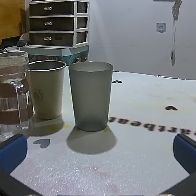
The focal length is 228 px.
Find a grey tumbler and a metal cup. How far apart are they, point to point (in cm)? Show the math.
Grey tumbler: pixel (90, 99), depth ≈ 37.1 cm
Metal cup: pixel (47, 92), depth ≈ 40.9 cm
Difference in the image plane ≈ 8.2 cm
Depth difference = 40.9 - 37.1 = 3.8 cm
Distance = √(difference in the image plane² + depth difference²) = √(8.2² + 3.8²) = 9.0 cm
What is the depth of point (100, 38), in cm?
141.6
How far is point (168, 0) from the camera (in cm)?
118.5
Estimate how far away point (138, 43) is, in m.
1.324
